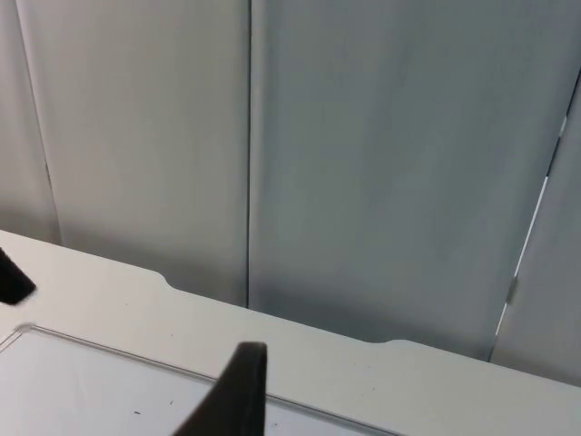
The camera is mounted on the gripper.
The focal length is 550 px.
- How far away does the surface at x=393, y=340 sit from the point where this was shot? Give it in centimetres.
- 84.5 cm
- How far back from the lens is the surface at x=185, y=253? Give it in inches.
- 38.2 in
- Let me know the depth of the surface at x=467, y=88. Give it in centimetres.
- 64.8 cm
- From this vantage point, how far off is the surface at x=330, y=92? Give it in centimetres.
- 71.2 cm
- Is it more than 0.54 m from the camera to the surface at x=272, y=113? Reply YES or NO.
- YES
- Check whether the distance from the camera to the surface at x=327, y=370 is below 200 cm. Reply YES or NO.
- YES
